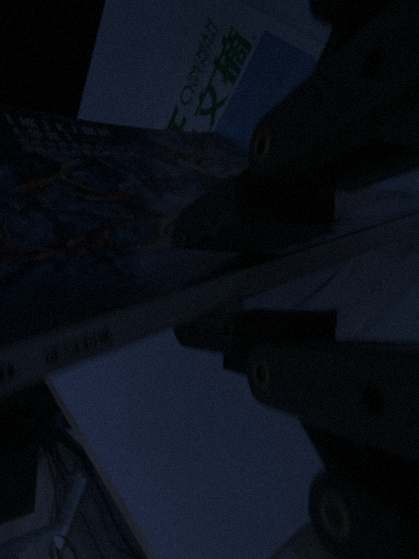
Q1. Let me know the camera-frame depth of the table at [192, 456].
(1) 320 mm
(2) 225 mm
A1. 1

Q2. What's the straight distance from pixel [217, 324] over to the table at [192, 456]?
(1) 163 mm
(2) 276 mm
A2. 2

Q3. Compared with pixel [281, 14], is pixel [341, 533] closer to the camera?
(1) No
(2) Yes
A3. 2

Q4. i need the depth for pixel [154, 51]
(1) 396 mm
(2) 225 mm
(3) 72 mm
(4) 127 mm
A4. 1

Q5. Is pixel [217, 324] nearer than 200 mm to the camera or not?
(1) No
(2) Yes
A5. 2

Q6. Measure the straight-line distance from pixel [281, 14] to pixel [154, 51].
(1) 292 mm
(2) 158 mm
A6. 2

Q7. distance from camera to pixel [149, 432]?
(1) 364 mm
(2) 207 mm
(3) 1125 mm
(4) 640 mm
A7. 1

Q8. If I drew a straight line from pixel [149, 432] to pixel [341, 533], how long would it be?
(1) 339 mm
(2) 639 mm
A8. 1

